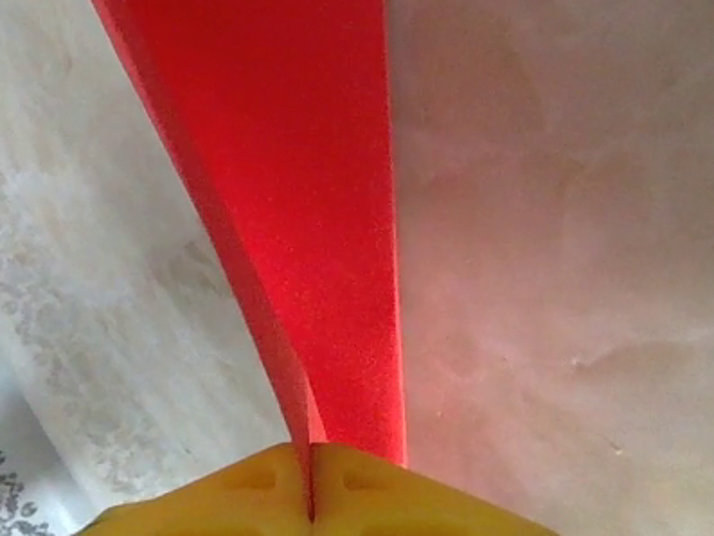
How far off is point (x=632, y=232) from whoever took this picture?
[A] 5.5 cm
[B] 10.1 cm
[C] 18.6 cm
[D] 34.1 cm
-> B
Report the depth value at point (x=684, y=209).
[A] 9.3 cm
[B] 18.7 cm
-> A
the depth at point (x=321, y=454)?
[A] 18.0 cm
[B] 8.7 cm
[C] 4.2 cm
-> B
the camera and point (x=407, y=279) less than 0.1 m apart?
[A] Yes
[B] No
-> B
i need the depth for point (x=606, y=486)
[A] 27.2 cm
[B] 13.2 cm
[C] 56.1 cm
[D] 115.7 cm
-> B
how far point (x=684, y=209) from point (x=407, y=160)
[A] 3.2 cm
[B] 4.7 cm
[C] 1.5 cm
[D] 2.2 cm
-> B
